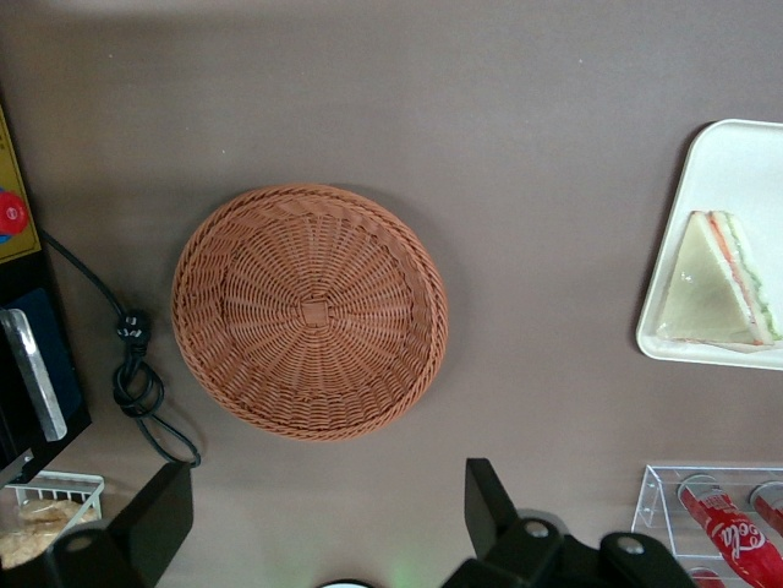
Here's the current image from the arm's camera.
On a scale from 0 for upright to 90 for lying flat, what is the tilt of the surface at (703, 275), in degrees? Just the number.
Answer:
10
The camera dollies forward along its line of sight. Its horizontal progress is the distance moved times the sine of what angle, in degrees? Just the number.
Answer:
20
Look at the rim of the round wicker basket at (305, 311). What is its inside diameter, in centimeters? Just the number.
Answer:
27
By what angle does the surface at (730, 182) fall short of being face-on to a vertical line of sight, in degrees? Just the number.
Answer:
0
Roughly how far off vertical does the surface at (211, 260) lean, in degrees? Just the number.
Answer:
29
